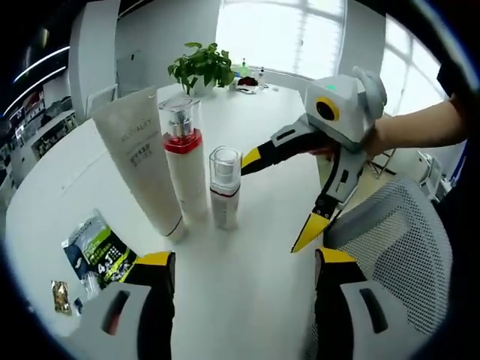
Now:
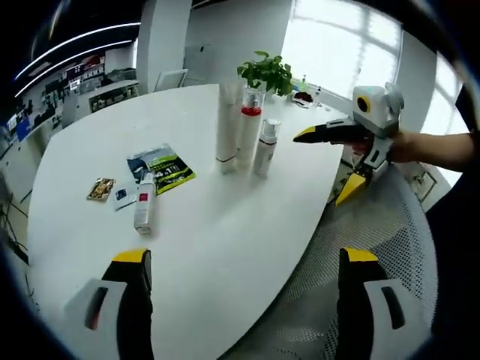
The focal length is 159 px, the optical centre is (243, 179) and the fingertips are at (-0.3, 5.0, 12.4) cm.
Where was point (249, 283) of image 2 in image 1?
out of view
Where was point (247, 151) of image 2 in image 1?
[197, 199]
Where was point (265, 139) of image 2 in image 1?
[221, 190]
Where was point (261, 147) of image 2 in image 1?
[217, 200]
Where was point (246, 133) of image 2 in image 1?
[185, 179]
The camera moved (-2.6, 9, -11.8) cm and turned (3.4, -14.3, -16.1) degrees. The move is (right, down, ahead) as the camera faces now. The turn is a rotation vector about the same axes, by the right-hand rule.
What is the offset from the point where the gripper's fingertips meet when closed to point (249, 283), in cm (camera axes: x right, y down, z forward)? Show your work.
In image 1: out of view, so can't triangulate
Depth by eye ≈ 17.6 cm
Right of the camera ≈ 0.8 cm
Down from the camera ≈ 13.6 cm
From the fingertips = (right, down, depth) - fingertips = (0.8, 13.6, 17.6) - (-0.3, 5.0, 12.4) = (1.1, 8.6, 5.2) cm
Between the fingers? no
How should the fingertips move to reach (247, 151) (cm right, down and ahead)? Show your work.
In image 1: (197, 199)
Lens distortion: small
With the camera's turn undone = (197, 199) rotated by (-3.4, 14.3, 16.1) degrees = (232, 200)
Parallax in y = 200 - 151 = 49 px
Pixels from centre = 200 - 179 = 21 px
Depth = (focal length · move down - pixels from centre · move ahead) / parallax = (159 · 9 - 21 · (-11.8)) / 49 = (1431 - (-247.8)) / 49 = 1678.8 / 49 = 34.3 cm
Right of the camera ≈ 1.0 cm
Down from the camera ≈ -6.2 cm
From the fingertips = (right, down, depth) - fingertips = (1.0, -6.2, 34.3) - (-0.3, 5.0, 12.4) = (1.3, -11.2, 21.9) cm
Between the fingers? no
